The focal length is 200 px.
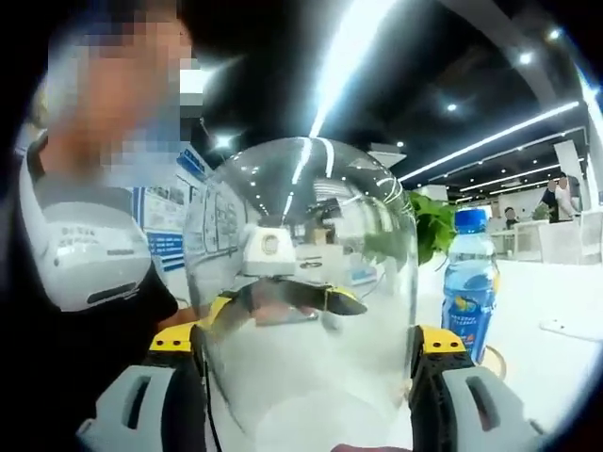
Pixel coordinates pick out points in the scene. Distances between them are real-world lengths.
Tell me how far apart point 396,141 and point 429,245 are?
3608 mm

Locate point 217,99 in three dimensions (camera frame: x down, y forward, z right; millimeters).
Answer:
(-1791, 2041, -1247)

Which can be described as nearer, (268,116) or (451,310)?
(451,310)

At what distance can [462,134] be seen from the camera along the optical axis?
2.579 m

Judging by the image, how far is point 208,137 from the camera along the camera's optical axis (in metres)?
2.912

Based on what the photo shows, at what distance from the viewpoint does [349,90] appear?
7.024ft

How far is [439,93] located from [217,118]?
3.291 meters

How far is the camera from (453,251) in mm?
171

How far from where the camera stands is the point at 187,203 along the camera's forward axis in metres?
2.471

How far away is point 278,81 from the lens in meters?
1.919

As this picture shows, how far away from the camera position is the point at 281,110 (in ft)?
8.189

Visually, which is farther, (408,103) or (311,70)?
(408,103)

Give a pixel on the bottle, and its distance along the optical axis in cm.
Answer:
(469, 282), 14.4 cm

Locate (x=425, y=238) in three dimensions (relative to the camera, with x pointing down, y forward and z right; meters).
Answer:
(0.019, 0.473, 0.312)

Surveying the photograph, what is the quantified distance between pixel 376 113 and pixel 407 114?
51.9 cm

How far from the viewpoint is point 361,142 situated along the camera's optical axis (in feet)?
11.396

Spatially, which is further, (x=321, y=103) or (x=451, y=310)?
(x=321, y=103)

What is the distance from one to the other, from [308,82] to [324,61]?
15.35 inches
